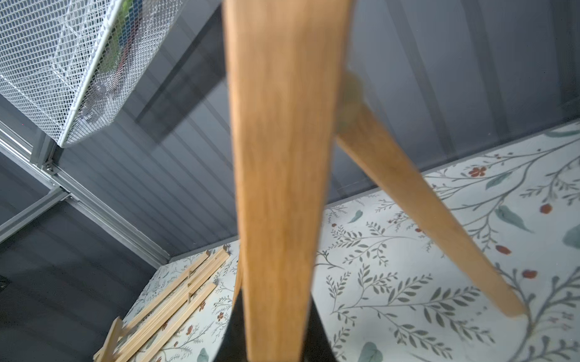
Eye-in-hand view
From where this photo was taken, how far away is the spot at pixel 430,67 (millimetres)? approximately 251 mm
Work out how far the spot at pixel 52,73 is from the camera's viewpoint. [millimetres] approximately 227 mm
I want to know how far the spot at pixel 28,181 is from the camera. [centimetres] approximately 54.7 cm
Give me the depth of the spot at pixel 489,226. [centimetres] approximately 21.4 cm
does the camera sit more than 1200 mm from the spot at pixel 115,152 no
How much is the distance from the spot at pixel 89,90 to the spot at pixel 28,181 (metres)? approximately 0.594 m
